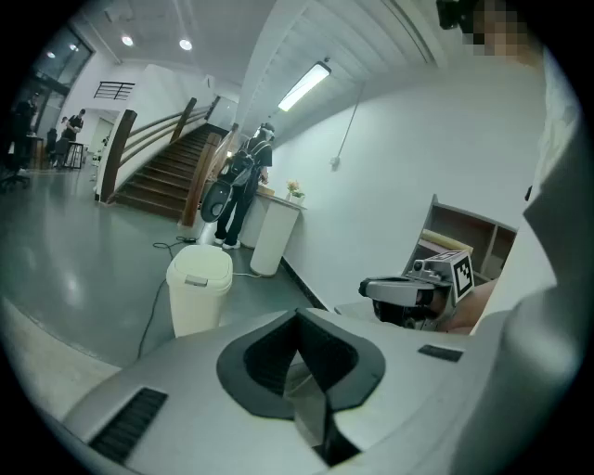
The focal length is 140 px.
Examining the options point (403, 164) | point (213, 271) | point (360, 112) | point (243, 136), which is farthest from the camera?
point (243, 136)

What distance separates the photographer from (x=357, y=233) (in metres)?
1.029

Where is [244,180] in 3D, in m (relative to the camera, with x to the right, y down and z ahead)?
(-0.581, -0.628, 1.429)

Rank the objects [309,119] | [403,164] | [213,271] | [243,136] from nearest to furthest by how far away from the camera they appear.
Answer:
[213,271] → [403,164] → [309,119] → [243,136]

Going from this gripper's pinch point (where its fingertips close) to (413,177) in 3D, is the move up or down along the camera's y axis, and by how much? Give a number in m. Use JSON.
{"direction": "up", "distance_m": 0.448}

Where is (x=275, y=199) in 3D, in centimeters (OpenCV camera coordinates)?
(-19.5, -32.9, 119.8)

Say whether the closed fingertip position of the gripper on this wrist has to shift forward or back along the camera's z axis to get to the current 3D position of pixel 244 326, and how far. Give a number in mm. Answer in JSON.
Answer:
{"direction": "back", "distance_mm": 34}

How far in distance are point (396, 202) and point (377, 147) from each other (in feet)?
1.913

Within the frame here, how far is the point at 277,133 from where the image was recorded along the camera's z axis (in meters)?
3.494

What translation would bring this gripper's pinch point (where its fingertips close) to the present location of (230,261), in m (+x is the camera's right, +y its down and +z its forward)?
(-0.303, 0.052, 0.472)

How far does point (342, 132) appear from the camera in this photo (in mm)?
1424

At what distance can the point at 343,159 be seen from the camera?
1317 mm

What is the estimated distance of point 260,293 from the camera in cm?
110.7

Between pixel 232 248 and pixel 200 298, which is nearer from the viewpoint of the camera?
pixel 200 298

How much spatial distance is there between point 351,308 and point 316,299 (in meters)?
0.744

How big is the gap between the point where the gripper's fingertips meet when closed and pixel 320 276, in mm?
1188

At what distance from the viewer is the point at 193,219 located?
1.750m

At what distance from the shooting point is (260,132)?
147.8cm

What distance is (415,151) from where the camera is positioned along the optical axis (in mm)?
720

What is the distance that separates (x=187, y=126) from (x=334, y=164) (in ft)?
15.317

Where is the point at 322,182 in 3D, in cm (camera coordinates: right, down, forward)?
(28.8, -63.4, 153.7)

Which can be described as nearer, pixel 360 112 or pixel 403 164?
pixel 403 164

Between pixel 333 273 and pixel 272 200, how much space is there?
85.5cm

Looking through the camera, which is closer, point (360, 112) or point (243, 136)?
point (360, 112)

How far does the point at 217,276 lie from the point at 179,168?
324.5cm

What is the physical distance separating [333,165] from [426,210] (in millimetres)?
1075

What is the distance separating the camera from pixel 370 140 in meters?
1.058
